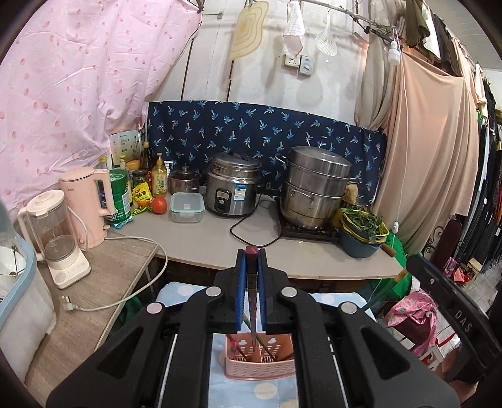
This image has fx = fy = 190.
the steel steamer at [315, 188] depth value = 71.9 centimetres
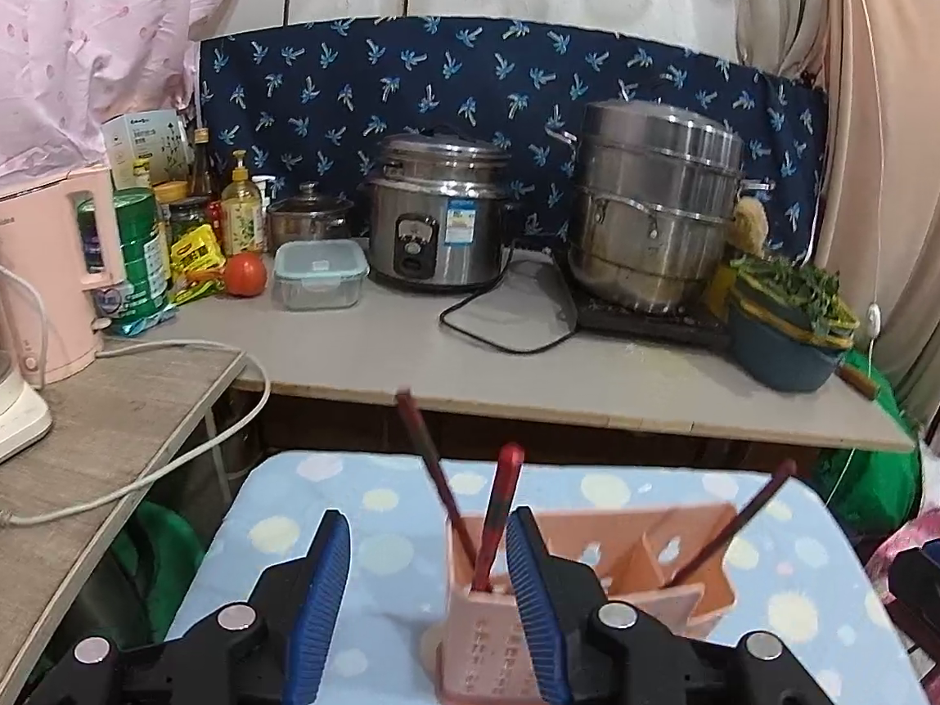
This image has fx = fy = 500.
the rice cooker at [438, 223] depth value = 77.1 centimetres
